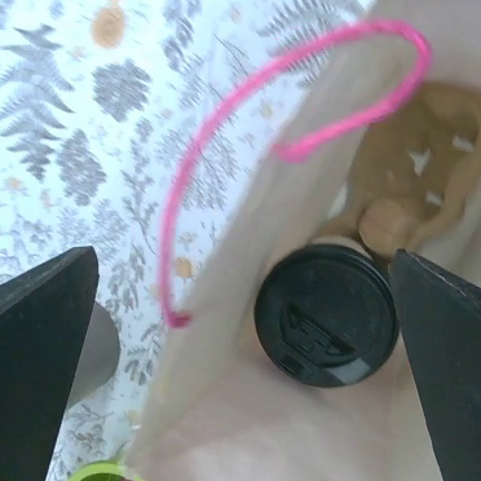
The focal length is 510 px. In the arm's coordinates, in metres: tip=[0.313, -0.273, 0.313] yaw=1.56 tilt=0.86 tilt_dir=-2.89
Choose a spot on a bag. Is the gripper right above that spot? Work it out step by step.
Bag: pixel (279, 424)
Going straight down, the gripper lands at: (345, 205)
Gap right in the picture ≈ -0.015 m
Gap up in the picture ≈ -0.106 m
Picture right, in the arm's axes = (cos(yaw), sin(yaw)) = (cos(1.56), sin(1.56)) = (0.011, 1.000)
Picture up, in the arm's axes = (-sin(yaw), cos(yaw)) = (-1.000, 0.011)
Move = gap right * picture right + gap up * picture up = -0.015 * (0.011, 1.000) + (-0.106) * (-1.000, 0.011) = (0.106, -0.016) m
New position = tip + move = (0.313, -0.273) + (0.106, -0.016) = (0.419, -0.289) m
Length of the move = sqrt(0.106^2 + (-0.016)^2) = 0.107 m
Lined up (within 0.02 m)? 0.107 >= 0.02, so no
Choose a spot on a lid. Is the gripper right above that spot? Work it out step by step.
Lid: pixel (326, 312)
Going straight down, the gripper lands at: (345, 205)
Gap right in the picture ≈ 0.002 m
Gap up in the picture ≈ -0.057 m
Picture right, in the arm's axes = (cos(yaw), sin(yaw)) = (cos(1.56), sin(1.56)) = (0.011, 1.000)
Picture up, in the arm's axes = (-sin(yaw), cos(yaw)) = (-1.000, 0.011)
Move = gap right * picture right + gap up * picture up = 0.002 * (0.011, 1.000) + (-0.057) * (-1.000, 0.011) = (0.057, 0.001) m
New position = tip + move = (0.313, -0.273) + (0.057, 0.001) = (0.370, -0.272) m
Length of the move = sqrt(0.057^2 + 0.001^2) = 0.057 m
Lined up (within 0.02 m)? 0.057 >= 0.02, so no
